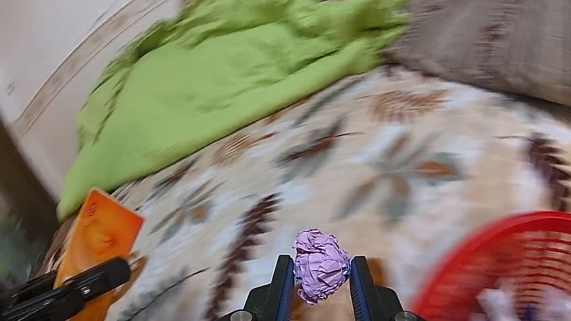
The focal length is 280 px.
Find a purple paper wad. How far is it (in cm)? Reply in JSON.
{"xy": [320, 263], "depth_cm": 11.4}
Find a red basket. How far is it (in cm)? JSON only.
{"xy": [538, 245], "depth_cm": 19.9}
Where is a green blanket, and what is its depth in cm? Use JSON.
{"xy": [248, 49], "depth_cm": 72.7}
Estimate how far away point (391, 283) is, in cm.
24.1
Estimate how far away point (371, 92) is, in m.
0.537
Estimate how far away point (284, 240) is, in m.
0.320
